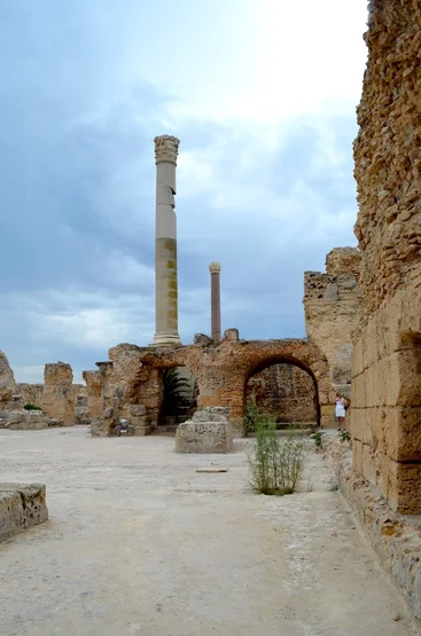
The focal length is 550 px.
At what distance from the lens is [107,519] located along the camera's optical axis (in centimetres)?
512

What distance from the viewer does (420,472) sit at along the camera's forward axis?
3.51 metres

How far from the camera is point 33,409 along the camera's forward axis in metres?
26.4

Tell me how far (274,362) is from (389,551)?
662 inches

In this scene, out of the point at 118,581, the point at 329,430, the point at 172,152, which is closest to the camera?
the point at 118,581

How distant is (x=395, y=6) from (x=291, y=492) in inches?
191

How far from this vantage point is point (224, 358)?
58.1 ft

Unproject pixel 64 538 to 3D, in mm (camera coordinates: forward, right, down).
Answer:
(4476, -1188, 1797)

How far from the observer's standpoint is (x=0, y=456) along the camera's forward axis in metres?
11.7

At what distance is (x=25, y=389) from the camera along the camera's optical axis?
3166 centimetres

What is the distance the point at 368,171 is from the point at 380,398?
188 cm

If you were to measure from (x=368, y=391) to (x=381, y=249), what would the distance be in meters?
1.27

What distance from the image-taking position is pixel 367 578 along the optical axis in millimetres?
3362

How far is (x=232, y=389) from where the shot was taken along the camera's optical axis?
17.8 m

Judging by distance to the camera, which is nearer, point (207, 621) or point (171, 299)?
point (207, 621)

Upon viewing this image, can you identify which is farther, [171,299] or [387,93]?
[171,299]

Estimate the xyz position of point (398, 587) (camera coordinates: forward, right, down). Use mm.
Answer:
(3065, 1052, 1508)

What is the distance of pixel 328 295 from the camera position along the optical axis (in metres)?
15.4

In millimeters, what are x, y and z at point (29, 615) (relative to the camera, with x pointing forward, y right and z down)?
(2913, -964, 1587)

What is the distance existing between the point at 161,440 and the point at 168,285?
852 centimetres

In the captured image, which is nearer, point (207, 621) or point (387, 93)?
point (207, 621)

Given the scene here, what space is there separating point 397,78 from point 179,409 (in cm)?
1886

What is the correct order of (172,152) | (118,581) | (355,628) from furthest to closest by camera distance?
(172,152) → (118,581) → (355,628)
